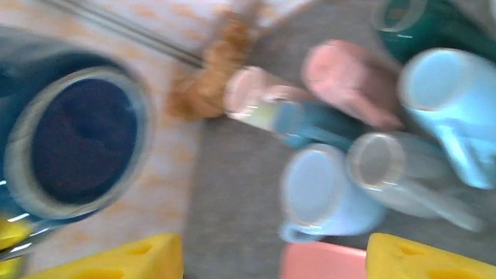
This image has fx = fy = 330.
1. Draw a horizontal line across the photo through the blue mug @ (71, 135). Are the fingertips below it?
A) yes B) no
A) yes
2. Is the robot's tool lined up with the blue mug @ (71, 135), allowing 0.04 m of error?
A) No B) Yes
A) No
